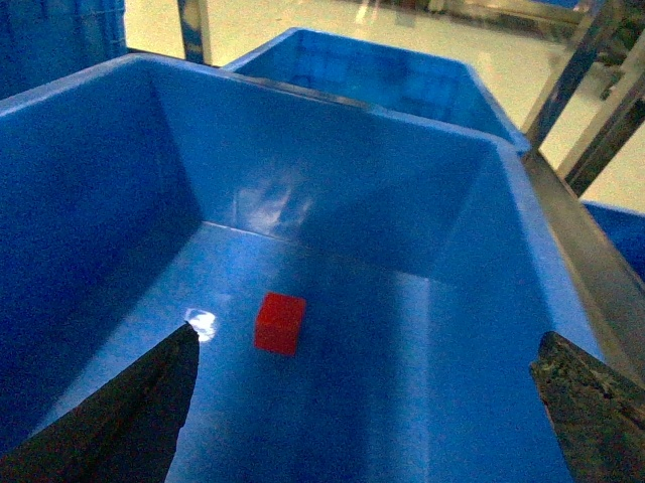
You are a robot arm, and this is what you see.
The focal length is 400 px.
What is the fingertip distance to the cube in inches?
9.2
